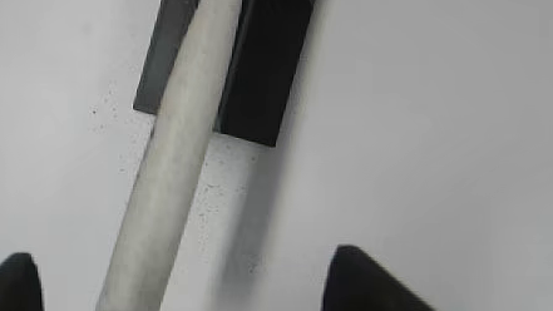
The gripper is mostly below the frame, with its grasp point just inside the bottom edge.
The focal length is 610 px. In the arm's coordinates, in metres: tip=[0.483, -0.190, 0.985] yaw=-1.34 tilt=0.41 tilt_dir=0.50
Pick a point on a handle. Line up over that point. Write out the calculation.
Handle: pixel (142, 262)
Going straight down, the gripper lands at: (220, 208)
Gap right in the picture ≈ -0.016 m
Gap up in the picture ≈ -0.001 m
Picture right, in the arm's axes = (cos(yaw), sin(yaw)) = (cos(-1.34), sin(-1.34)) = (0.229, -0.973)
Picture up, in the arm's axes = (-sin(yaw), cos(yaw)) = (0.973, 0.229)
Move = gap right × picture right + gap up × picture up = -0.016 × (0.229, -0.973) + (-0.001) × (0.973, 0.229) = (-0.005, 0.015) m
Target = tip + move = (0.483, -0.190) + (-0.005, 0.015) = (0.478, -0.175) m
Length of the move = √((-0.005)² + 0.015²) = 0.016 m
Lined up to begin with (within 0.02 m)? 0.016 < 0.02, so yes
